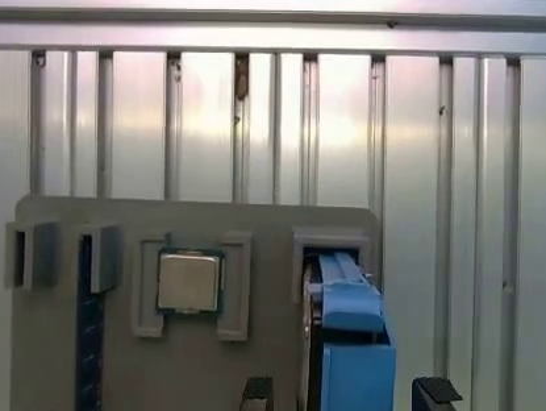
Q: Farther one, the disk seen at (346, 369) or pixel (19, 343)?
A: pixel (19, 343)
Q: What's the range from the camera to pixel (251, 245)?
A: 11.7 inches
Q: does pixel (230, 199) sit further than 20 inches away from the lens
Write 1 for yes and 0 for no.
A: 0
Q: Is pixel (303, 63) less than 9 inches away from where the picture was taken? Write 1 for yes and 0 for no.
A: 0
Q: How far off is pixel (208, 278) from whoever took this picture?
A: 11.3 inches
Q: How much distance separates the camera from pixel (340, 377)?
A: 5.7 inches
